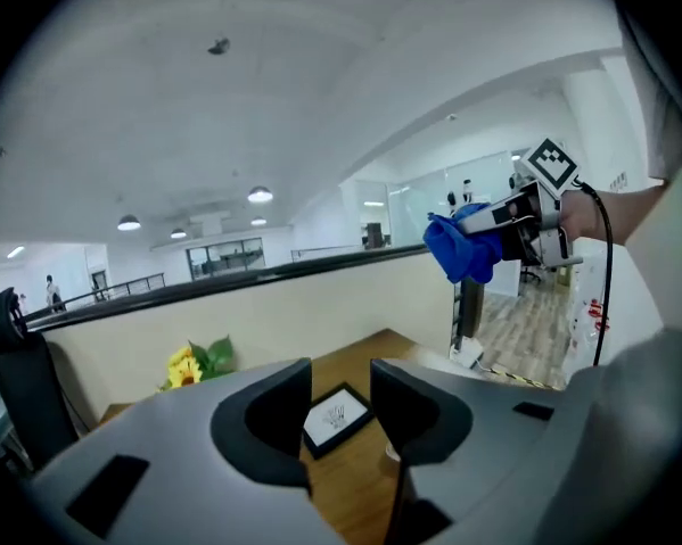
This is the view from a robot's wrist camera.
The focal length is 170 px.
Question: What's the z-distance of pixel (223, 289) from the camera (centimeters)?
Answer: I'd estimate 38.2 centimeters.

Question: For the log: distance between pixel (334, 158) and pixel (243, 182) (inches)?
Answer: Just about 110.8 inches.

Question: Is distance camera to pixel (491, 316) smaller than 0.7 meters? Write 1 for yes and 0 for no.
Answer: 0

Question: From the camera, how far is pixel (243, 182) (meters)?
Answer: Its depth is about 3.872 meters.

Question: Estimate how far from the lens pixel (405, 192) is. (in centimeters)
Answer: 367.7 centimeters, roughly.

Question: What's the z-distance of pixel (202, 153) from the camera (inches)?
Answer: Looks like 93.1 inches.

